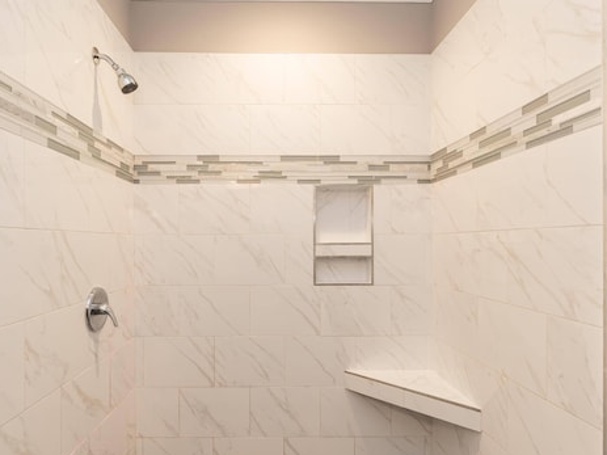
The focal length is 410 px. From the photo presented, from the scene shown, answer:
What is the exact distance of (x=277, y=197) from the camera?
211 centimetres

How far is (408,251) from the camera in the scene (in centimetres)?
216

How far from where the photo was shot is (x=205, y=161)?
2090 mm

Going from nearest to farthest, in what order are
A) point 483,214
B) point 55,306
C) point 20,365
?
point 20,365 < point 55,306 < point 483,214

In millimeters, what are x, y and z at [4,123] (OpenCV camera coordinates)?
(-788, -272, 1052)

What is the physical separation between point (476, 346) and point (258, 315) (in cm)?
101

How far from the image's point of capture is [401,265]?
2.15 meters

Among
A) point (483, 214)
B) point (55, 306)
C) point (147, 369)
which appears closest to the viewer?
point (55, 306)

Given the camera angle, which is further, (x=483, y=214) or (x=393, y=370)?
(x=393, y=370)

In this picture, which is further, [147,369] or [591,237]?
[147,369]

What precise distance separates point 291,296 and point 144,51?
4.77ft

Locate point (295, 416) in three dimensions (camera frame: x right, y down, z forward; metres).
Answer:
(-0.04, 0.96, 2.05)

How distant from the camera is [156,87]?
2088 millimetres

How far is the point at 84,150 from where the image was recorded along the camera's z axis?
4.98ft

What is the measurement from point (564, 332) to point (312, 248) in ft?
3.85

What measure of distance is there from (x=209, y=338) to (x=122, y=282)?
51 centimetres

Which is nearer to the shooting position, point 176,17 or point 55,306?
point 55,306

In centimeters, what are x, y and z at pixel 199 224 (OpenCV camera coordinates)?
(-53, -1, 207)

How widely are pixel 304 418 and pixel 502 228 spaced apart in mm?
1314

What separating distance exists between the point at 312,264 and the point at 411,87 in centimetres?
104

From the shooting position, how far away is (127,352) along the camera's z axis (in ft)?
6.30

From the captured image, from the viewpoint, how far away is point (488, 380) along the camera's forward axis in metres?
1.56

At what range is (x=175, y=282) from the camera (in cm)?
205
